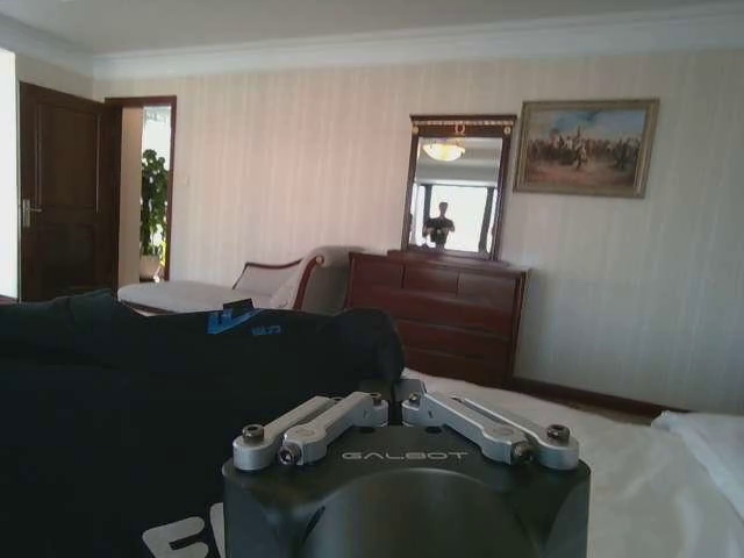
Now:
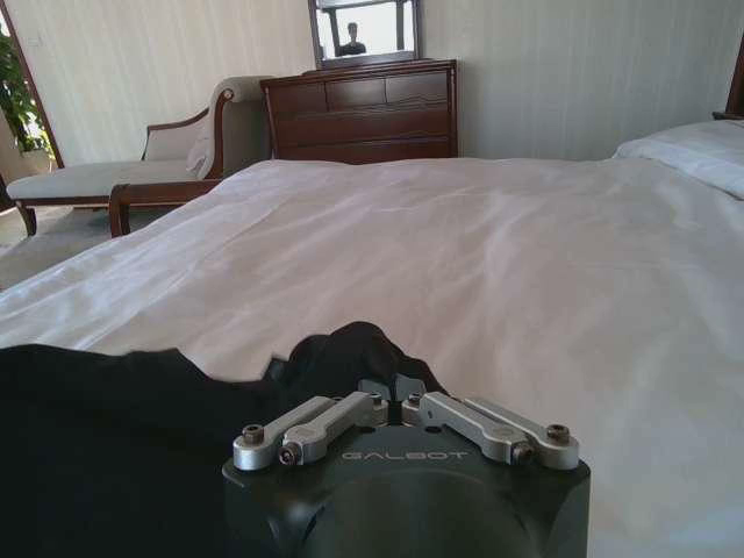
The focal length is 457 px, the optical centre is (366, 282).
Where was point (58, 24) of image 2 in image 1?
[206, 173]
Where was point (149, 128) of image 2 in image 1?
[247, 264]
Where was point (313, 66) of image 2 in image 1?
[398, 246]
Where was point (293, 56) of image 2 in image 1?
[384, 230]
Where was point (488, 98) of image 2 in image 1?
[554, 307]
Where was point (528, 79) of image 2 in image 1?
[594, 299]
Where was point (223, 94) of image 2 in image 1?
[315, 259]
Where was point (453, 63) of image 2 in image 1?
[523, 274]
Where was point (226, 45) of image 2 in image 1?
[330, 214]
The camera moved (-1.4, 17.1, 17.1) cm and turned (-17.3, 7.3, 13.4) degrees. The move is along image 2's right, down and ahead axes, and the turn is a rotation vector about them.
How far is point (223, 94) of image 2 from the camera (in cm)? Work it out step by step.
Match in image 1: (315, 259)
Lens distortion: small
Without the rotation = (315, 259) rotated by (17.3, -7.3, -13.4) degrees = (229, 134)
Shift in y = 134 - 94 = 40 px
Pixels from centre = 134 - 282 = -148 px
Depth = (focal length × move down - pixels from centre × move ahead) / shift = (457 × 17.1 - (-148) × 17.1) / 40 = (7814.7 - (-2530.8)) / 40 = 10345.5 / 40 = 258.6 cm
